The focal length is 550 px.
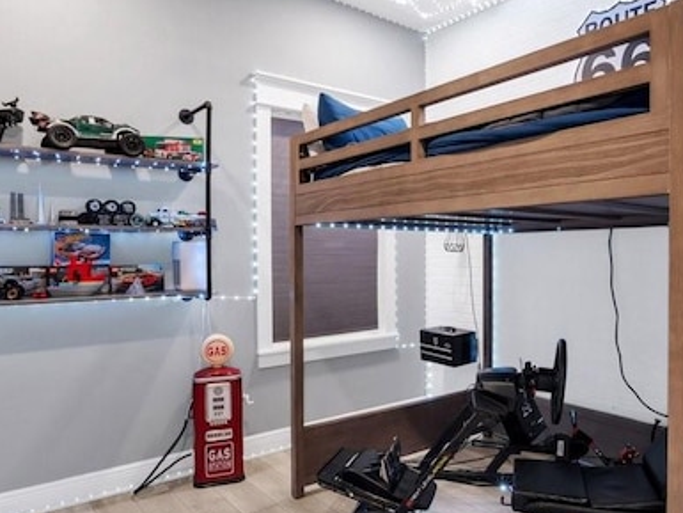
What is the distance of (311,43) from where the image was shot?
3.51 meters

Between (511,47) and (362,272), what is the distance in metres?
1.79

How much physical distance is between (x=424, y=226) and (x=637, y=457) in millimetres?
1581

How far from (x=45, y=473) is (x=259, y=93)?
218cm

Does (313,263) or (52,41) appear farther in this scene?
(313,263)

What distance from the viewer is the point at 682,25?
46.0 inches

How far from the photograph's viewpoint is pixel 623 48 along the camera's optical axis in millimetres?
2716

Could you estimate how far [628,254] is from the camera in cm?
271

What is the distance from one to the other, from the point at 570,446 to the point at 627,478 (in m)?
0.59

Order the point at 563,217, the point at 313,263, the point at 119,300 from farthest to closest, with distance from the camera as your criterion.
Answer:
the point at 313,263
the point at 119,300
the point at 563,217

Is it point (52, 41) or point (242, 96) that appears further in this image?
point (242, 96)

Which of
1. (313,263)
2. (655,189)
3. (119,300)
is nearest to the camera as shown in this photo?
(655,189)

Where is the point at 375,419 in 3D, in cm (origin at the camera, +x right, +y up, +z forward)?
(19, -87, 293)

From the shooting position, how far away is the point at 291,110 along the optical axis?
342 cm

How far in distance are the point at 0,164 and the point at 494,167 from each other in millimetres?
2177

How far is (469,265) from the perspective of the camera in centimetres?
374

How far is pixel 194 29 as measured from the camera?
310cm

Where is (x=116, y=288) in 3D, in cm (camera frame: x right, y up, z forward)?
(-104, -15, 279)

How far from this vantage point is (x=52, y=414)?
108 inches

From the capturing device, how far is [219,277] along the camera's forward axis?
316 centimetres

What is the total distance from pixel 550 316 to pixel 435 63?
80.5 inches

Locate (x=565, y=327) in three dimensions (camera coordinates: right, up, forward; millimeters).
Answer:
(1306, -415, 3061)

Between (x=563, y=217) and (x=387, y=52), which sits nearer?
(x=563, y=217)
